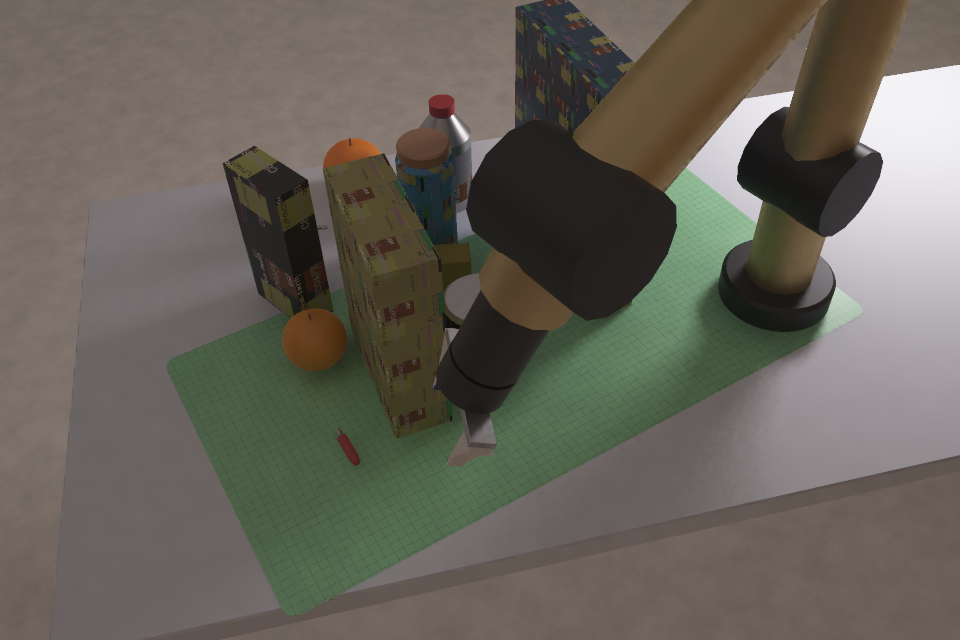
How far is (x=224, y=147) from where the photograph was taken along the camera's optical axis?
247.5 cm

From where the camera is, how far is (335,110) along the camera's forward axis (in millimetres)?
2584

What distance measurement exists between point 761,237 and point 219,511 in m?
0.602

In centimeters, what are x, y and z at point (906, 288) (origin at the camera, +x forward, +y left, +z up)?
(103.5, -47.8, 3.5)

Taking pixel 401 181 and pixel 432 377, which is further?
pixel 401 181

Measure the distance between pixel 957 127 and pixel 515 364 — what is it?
901 mm

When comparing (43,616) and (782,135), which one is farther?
(43,616)

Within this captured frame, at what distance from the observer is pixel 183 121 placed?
2.564 meters

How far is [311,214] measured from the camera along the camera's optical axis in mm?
927

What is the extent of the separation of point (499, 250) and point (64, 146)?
7.371ft

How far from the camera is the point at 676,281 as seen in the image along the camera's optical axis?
1051 mm

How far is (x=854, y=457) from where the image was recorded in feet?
2.888

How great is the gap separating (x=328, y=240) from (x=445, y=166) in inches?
8.02

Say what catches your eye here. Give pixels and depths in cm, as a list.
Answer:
- box [279,232]: 91.5 cm

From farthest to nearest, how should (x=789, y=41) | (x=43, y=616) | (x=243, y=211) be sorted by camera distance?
(x=43, y=616) > (x=243, y=211) > (x=789, y=41)

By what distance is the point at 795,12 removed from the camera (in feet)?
2.009

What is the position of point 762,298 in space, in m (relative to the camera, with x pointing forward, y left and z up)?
(0.980, -0.299, 0.023)

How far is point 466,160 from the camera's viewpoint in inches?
43.33
